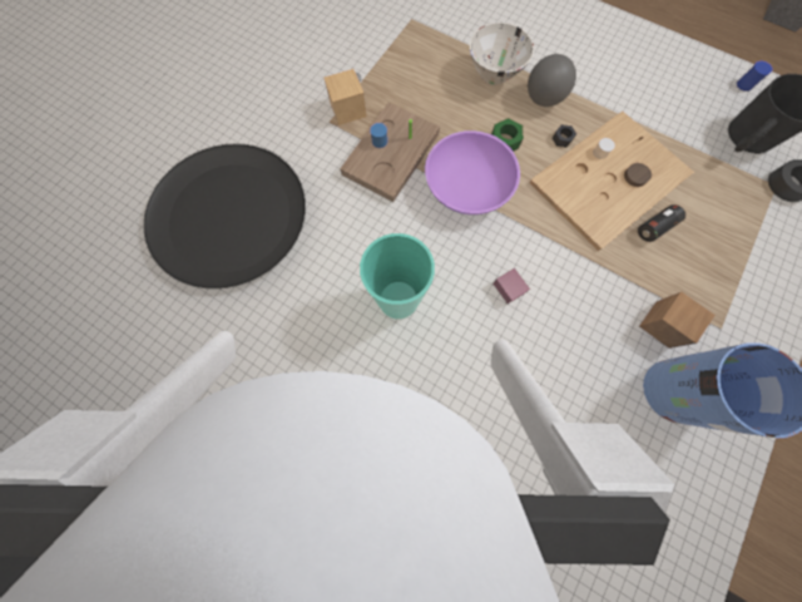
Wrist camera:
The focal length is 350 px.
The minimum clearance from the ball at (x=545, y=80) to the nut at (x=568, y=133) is 28 mm.
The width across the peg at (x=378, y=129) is 22 mm.
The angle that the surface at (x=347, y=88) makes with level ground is 0 deg.
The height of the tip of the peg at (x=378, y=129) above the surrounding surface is 22 mm.
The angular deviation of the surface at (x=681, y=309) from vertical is 90 deg.
